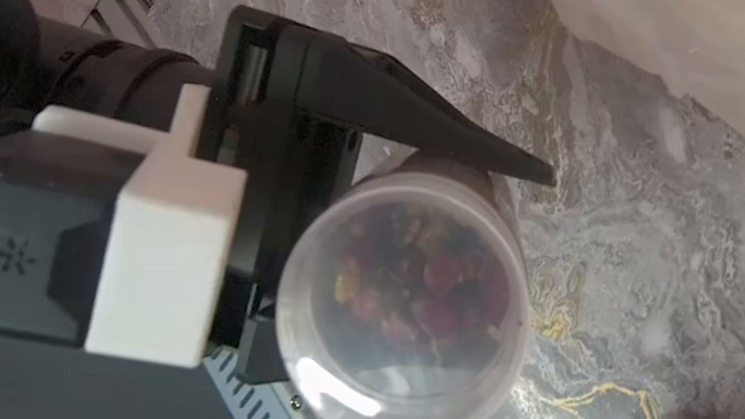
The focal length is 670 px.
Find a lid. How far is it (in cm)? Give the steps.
Pixel: (400, 297)
Endpoints: (276, 310), (528, 310)
Size in pixels = 528 - 276 = 252 px
Real size: about 5.9 cm
Depth = focal length * real size / size in pixels = 670 * 5.9 / 252 = 15.7 cm
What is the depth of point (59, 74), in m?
0.221
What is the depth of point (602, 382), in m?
0.399
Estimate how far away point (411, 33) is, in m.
0.510
